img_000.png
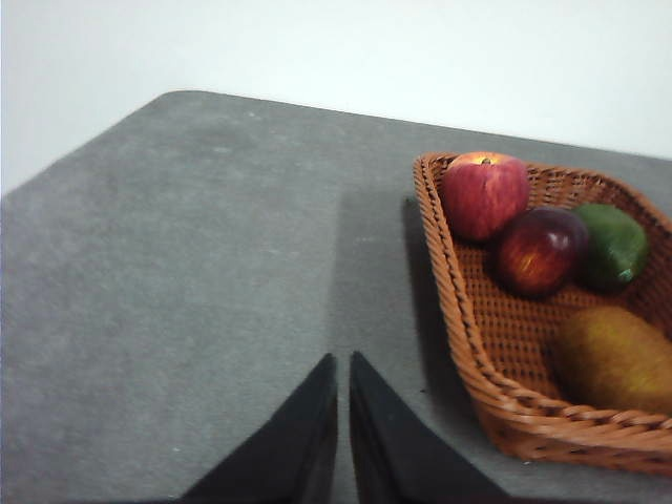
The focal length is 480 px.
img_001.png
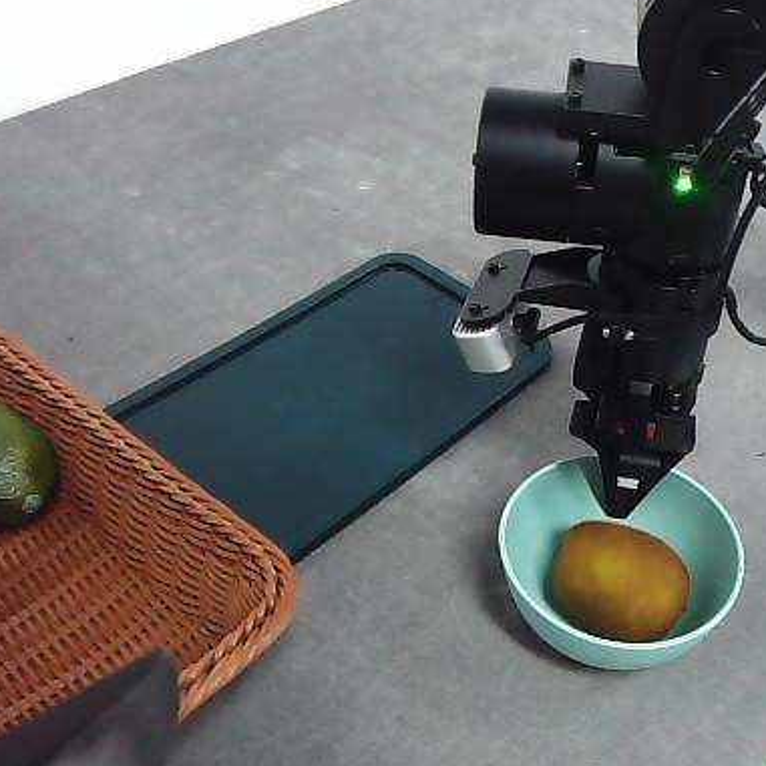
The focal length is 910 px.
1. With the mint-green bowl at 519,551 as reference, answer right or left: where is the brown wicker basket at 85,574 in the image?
left
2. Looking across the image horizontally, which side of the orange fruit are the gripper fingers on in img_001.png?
left
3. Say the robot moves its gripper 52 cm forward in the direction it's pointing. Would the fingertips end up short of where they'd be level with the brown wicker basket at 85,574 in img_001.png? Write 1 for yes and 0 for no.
0
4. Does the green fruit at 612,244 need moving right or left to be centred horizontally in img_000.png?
left
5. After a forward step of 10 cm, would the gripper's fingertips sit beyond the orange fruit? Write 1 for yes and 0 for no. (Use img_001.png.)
0
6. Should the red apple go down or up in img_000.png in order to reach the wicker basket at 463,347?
down
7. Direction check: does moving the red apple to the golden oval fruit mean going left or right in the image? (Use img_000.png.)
right
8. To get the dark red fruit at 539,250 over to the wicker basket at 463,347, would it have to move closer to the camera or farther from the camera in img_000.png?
closer
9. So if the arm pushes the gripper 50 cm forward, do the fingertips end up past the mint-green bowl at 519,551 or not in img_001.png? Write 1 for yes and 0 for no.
1
